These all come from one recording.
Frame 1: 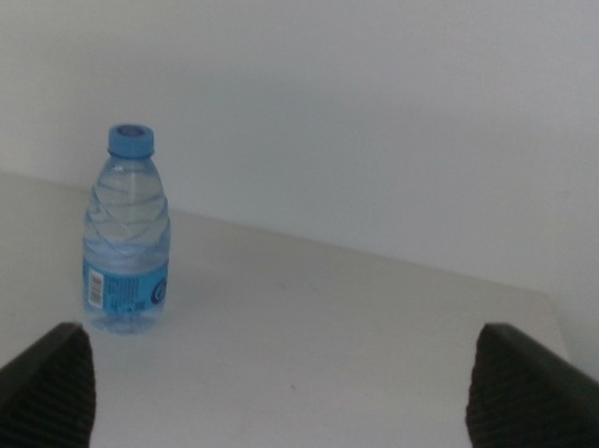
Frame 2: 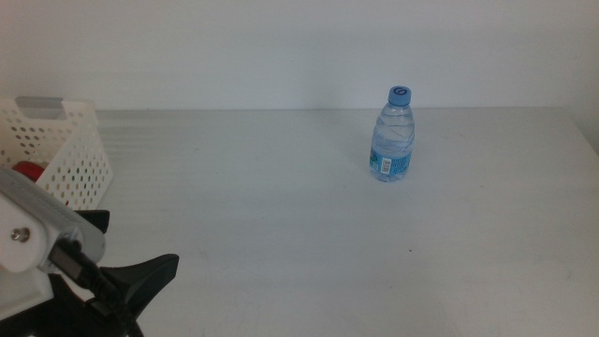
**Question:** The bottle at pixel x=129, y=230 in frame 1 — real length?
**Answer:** 0.144m

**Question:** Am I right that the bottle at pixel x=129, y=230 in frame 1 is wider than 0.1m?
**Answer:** No

